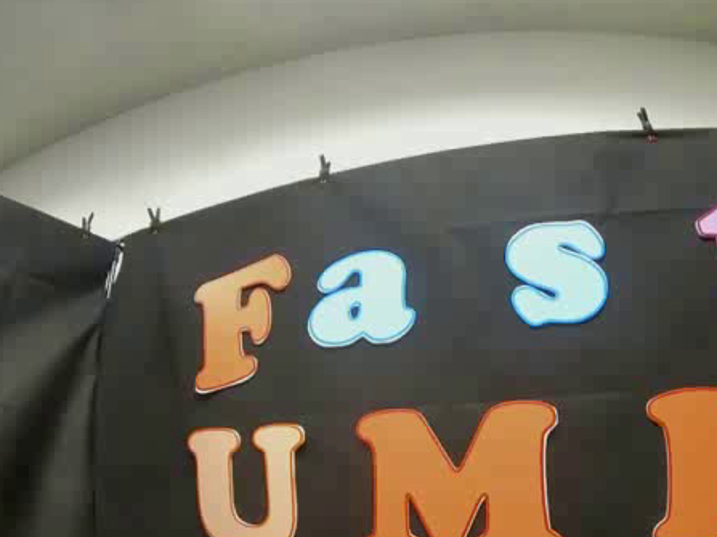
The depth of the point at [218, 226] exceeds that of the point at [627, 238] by 47 centimeters.
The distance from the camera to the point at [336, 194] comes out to 129 centimeters.
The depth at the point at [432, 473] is 81 centimeters.
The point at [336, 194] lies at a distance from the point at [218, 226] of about 34 centimeters.
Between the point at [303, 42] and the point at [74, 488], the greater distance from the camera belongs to the point at [303, 42].
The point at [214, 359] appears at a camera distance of 114 centimeters.
